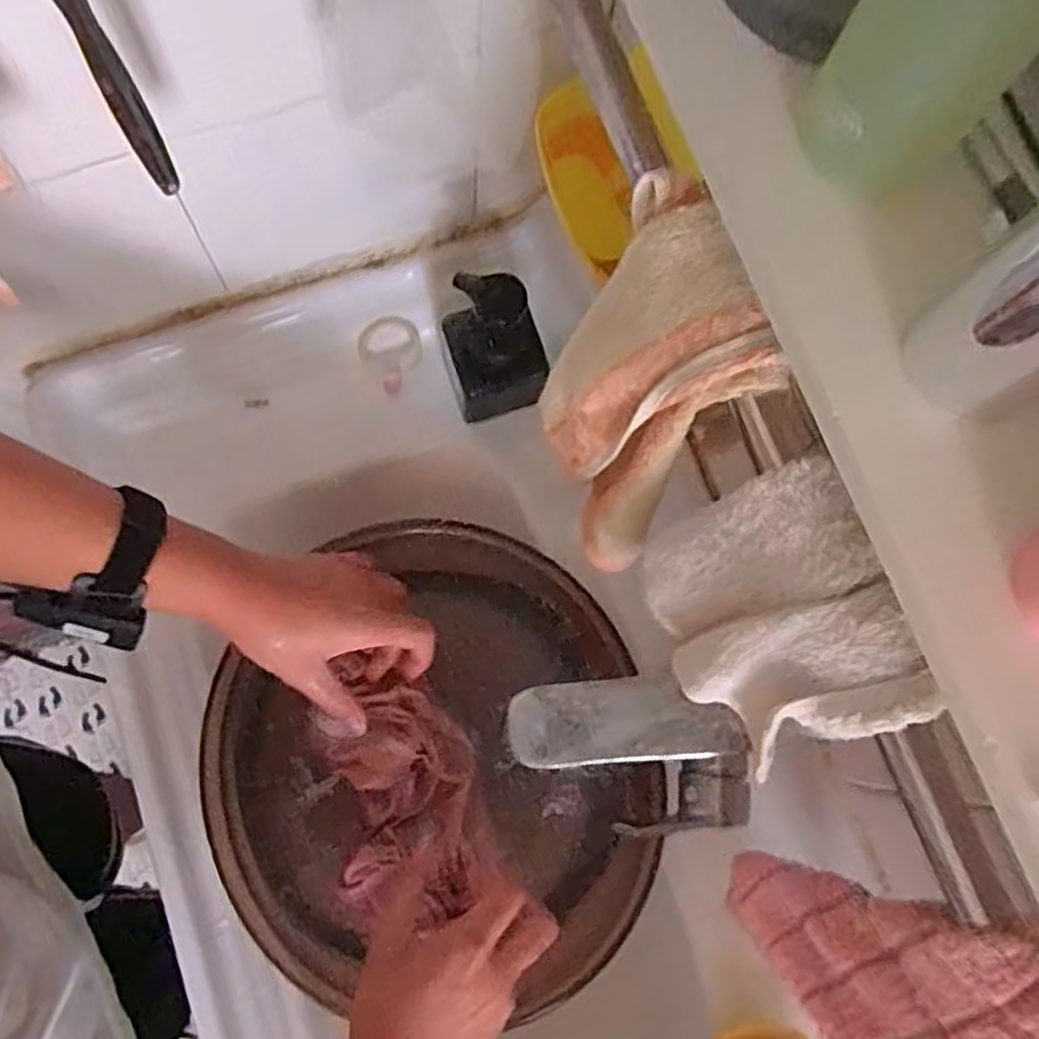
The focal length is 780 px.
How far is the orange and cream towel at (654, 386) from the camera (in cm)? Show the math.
Opposite edges: (733, 243), (588, 559)
True size ~ 16.5 cm
Apparent size = sqrt((733 - 588)**2 + (559 - 243)**2) = 348 px
Depth = focal length * true size / apparent size = 780 * 16.5 / 348 = 37.0 cm
